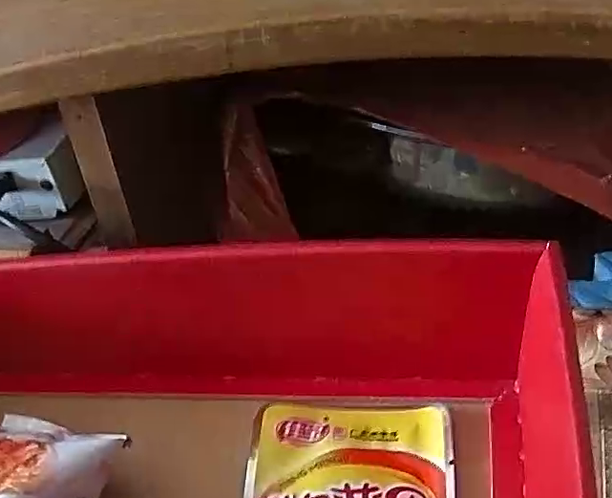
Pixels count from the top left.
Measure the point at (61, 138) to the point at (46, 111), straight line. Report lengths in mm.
approx. 35 mm
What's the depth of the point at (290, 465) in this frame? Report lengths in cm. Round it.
approx. 24 cm
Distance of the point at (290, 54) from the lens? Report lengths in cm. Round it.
approx. 25 cm
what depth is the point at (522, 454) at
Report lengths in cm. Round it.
approx. 24 cm
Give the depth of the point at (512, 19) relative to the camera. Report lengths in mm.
approx. 231 mm
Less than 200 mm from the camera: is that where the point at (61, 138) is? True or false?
false
